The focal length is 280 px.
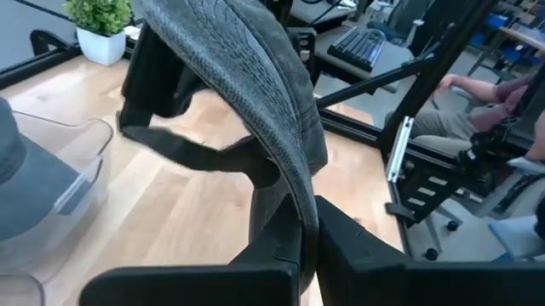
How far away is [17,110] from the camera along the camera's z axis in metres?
0.436

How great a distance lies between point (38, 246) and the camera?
27.8 cm

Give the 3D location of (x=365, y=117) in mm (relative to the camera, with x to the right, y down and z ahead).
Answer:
(255, -106, 771)

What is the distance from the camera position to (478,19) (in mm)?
505

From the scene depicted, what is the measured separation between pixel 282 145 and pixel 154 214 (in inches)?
13.90

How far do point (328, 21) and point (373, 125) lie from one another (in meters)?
0.540

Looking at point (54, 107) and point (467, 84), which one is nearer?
point (54, 107)

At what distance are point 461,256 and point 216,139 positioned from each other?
5.906 feet

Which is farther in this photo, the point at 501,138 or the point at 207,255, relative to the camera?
the point at 501,138

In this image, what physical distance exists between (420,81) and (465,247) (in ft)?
5.281

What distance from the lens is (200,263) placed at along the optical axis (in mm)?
345

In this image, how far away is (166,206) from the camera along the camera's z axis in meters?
0.391

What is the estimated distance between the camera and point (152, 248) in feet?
1.118

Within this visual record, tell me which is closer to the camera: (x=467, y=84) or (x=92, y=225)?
(x=92, y=225)

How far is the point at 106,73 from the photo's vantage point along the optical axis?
1.888 feet

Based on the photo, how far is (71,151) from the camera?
1.341 feet

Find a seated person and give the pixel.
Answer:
(504, 114)

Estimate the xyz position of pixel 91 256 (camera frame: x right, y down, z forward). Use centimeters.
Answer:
(-21.0, 11.6, 31.3)
